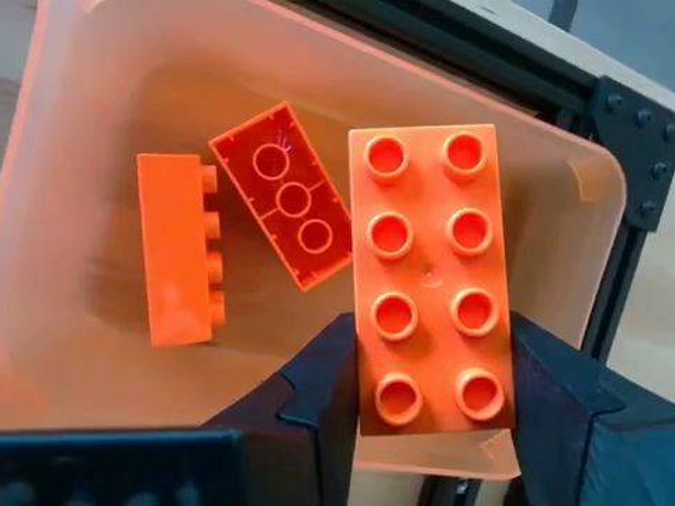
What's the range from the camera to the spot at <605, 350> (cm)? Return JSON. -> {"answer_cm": 23}
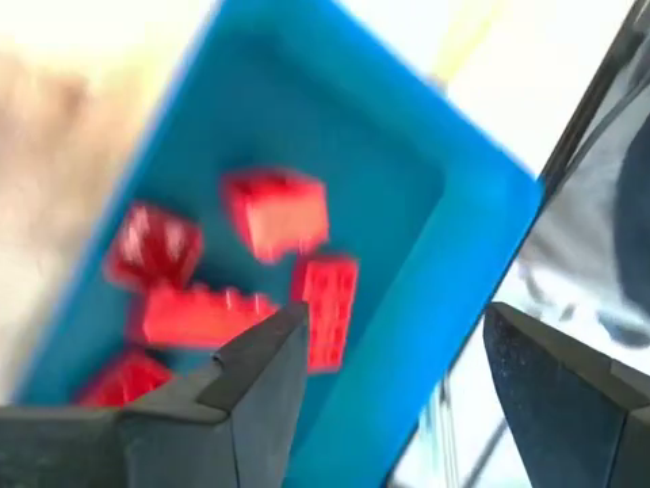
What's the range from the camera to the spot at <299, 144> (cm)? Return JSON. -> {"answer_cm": 24}
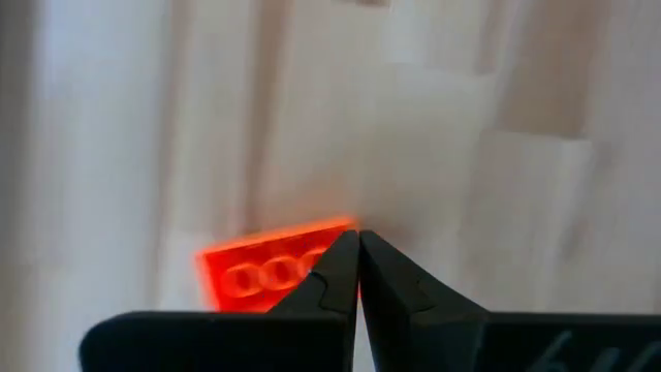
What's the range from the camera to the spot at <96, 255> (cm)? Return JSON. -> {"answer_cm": 16}
